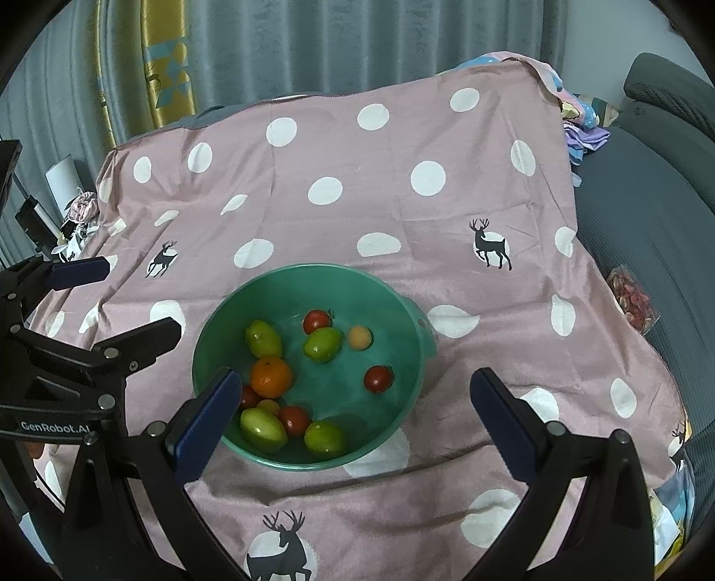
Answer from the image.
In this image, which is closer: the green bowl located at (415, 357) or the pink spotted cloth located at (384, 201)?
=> Pretty sure it's the green bowl.
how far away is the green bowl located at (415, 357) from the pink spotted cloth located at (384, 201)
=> Somewhere around 0.352 meters.
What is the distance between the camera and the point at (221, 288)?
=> It's 0.364 meters away.
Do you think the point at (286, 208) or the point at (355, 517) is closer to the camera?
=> The closer one is the point at (355, 517).
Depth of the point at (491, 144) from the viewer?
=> Its depth is about 0.406 meters.
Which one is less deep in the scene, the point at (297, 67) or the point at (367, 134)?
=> The point at (367, 134) is in front.
